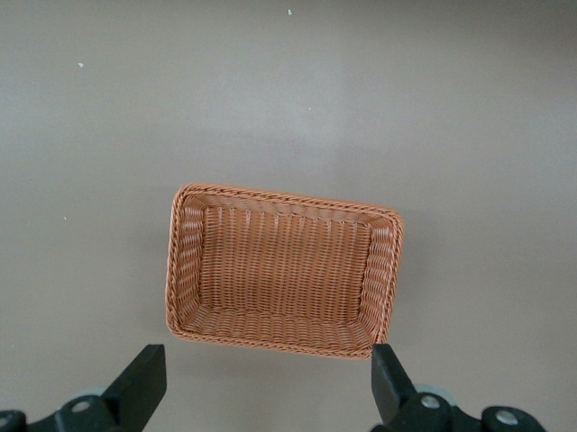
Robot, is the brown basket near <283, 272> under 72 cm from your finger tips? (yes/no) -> yes
